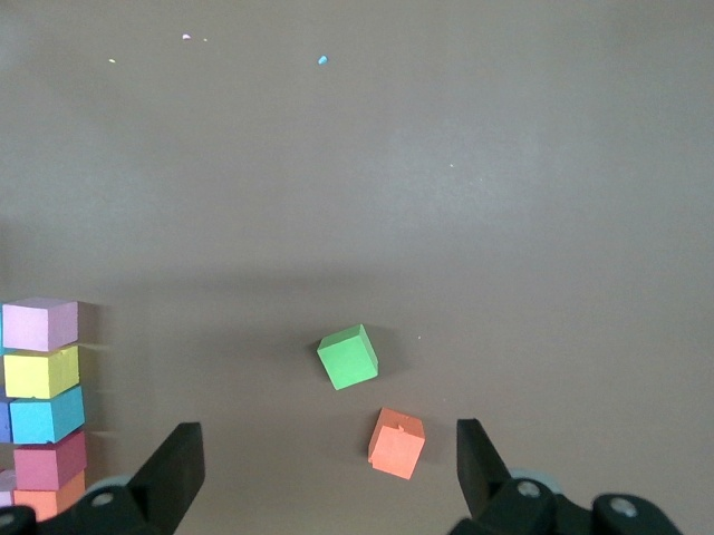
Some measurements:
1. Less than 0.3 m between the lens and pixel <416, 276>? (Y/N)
N
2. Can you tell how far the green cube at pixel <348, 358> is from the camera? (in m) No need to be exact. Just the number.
0.56
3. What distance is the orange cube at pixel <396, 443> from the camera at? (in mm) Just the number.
567
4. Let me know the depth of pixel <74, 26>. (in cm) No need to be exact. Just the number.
59
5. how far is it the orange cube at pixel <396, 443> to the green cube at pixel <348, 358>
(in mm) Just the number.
131
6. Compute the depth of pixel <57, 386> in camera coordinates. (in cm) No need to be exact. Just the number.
60
